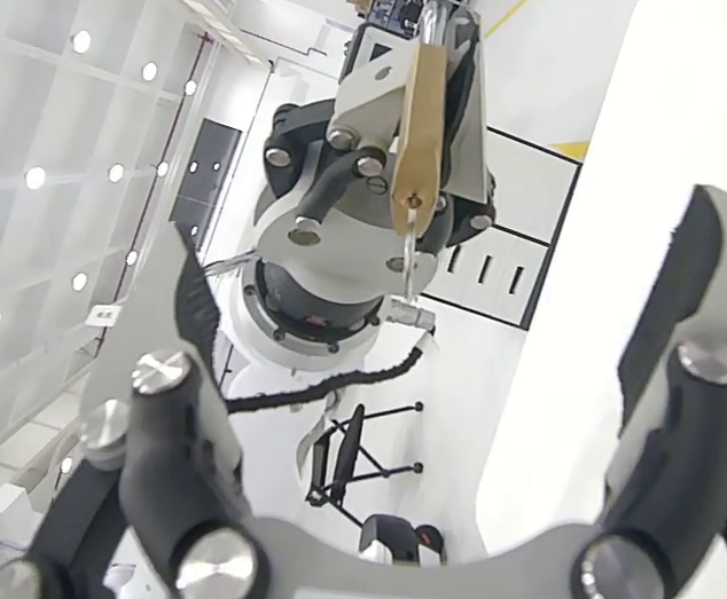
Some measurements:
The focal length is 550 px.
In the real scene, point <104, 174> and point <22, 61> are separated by 1.79 meters, point to point.
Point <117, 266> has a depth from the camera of 6.86 meters.
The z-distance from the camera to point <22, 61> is 4.39 meters.
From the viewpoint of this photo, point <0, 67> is 4.22 meters away.
